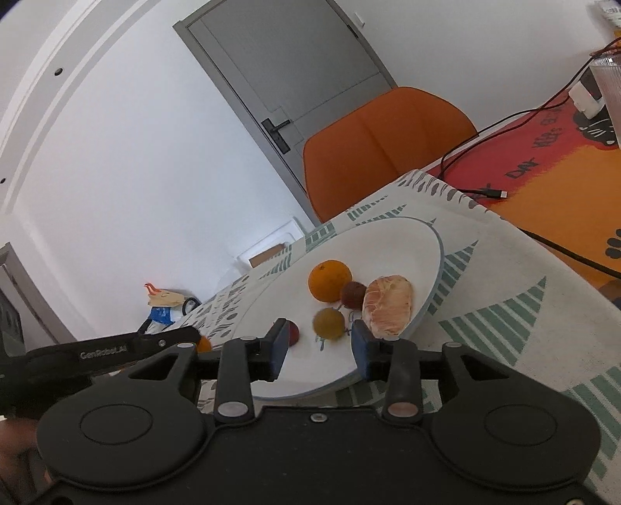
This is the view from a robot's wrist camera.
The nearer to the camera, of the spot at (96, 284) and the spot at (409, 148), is the spot at (409, 148).
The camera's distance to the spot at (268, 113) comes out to 152 cm.
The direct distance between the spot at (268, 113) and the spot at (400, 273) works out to 157 cm.
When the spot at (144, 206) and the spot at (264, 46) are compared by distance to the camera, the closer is the spot at (264, 46).
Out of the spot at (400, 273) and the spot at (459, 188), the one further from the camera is the spot at (459, 188).
